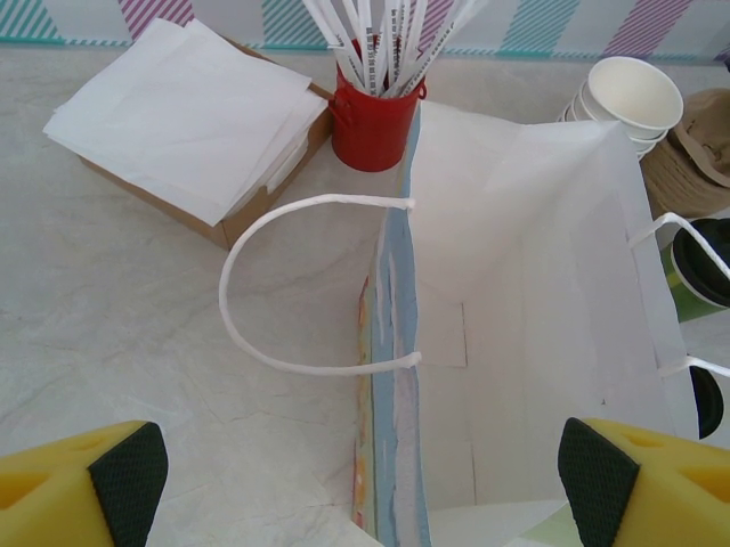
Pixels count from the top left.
How far away from the viewer does the point at (309,438) sit?
Answer: The point at (309,438) lies at roughly 15.9 inches from the camera.
Give the depth of the point at (467,421) relative to the camera.
Answer: By my estimate, the point at (467,421) is 16.8 inches from the camera.
which is deeper the point at (648,263) or the point at (249,185)
Answer: Comparing the point at (249,185) and the point at (648,263), the more distant object is the point at (249,185).
Give the 3D distance separating the point at (249,185) and the point at (689,196).
Answer: A straight line from the point at (249,185) to the point at (689,196) would be 17.3 inches long.
Which sits closer to the camera, the point at (597,324) or the point at (689,196), in this frame?
Answer: Of the point at (689,196) and the point at (597,324), the one nearer the lens is the point at (597,324).
